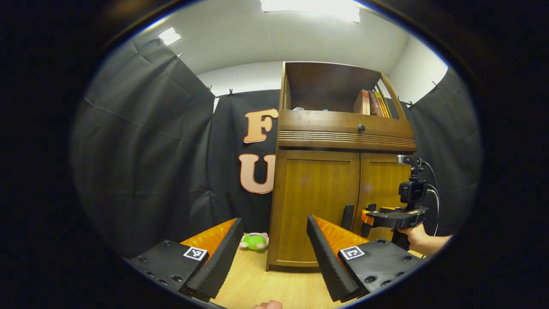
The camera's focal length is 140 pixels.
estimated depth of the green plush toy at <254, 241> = 59.8 cm.
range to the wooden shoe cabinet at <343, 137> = 41.2 cm.
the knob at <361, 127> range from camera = 38.5 cm.
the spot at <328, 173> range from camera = 41.8 cm.
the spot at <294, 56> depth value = 172.5 cm.
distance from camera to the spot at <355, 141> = 40.1 cm.
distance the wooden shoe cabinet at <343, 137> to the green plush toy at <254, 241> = 70.1 cm.
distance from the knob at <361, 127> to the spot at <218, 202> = 113.2 cm.
